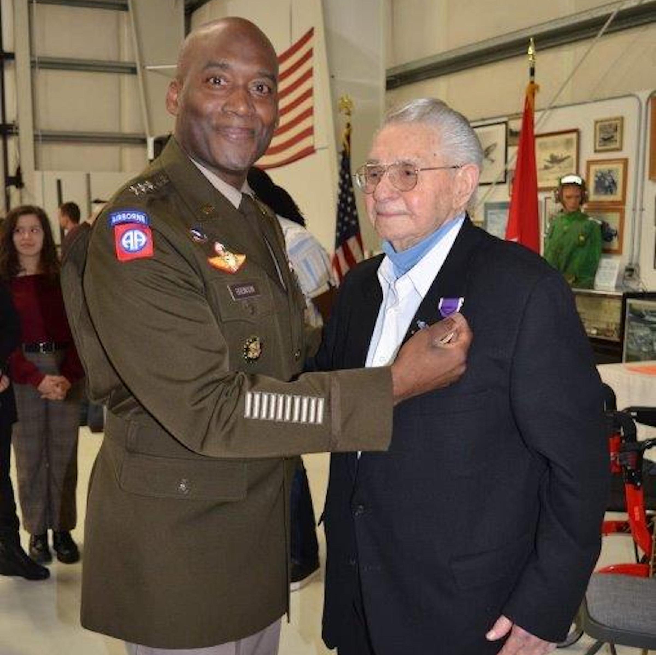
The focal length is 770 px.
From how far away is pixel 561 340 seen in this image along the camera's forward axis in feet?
4.00

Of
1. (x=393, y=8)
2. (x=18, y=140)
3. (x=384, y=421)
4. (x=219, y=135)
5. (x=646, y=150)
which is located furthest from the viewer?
(x=18, y=140)

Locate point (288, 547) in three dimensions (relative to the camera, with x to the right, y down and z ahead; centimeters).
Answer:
(-8, 44, 154)

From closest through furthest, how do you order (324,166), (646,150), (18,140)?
(646,150) → (324,166) → (18,140)

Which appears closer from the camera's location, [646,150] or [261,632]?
[261,632]

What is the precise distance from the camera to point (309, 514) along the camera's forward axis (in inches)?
134

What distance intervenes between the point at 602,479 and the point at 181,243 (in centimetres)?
81

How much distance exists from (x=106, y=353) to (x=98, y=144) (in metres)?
12.3

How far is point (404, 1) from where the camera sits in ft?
28.7

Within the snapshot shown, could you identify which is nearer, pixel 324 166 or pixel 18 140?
pixel 324 166

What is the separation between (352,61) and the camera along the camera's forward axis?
7.29 meters

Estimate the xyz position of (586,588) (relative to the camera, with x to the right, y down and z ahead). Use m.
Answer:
(0.45, 0.45, 1.35)

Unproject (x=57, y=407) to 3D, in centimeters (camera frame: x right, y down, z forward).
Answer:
(-125, 37, 356)

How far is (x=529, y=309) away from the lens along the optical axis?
122 cm

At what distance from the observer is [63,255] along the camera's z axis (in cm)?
156

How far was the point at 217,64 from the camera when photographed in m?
1.43

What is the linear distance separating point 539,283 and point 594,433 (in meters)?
0.27

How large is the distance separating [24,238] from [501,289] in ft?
9.35

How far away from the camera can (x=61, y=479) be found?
141 inches

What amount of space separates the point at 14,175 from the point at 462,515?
485 inches

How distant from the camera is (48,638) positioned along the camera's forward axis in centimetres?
289

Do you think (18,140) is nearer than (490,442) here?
No

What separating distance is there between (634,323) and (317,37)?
4182mm
